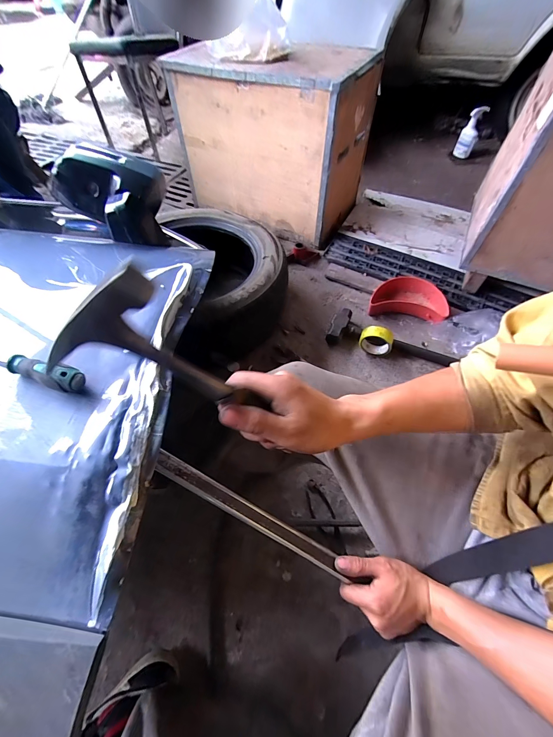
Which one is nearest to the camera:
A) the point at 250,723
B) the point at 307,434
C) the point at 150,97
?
the point at 307,434

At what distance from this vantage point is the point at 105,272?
0.672 meters

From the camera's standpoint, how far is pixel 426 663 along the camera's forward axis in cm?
35.2

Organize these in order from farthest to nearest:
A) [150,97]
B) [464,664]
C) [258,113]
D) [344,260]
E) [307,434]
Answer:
[150,97]
[344,260]
[258,113]
[464,664]
[307,434]

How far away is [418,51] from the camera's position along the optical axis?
4.309 feet

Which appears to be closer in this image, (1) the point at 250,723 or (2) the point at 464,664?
(2) the point at 464,664

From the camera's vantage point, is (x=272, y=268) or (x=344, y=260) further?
(x=344, y=260)

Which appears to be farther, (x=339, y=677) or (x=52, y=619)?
(x=339, y=677)

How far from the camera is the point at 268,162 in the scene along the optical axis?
1.095m

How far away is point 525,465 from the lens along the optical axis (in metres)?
0.358

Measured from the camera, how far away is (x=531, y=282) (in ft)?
2.994

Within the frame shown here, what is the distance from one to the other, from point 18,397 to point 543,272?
1253 mm

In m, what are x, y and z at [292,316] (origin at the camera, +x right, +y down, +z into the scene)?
(0.056, -0.183, 1.049)

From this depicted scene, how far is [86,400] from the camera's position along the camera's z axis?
0.384m

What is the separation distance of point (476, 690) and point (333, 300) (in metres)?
1.001

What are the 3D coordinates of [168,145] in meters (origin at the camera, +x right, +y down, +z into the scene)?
(-0.666, -1.372, 1.845)

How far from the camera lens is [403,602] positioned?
1.225 feet

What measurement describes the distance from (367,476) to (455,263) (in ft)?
3.413

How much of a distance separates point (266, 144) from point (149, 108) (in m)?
1.503

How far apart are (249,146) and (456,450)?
3.881 ft

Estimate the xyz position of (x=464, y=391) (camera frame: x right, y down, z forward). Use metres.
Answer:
(0.195, 0.024, 0.310)

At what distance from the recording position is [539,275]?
0.885 meters

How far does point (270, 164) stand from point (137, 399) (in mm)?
1079
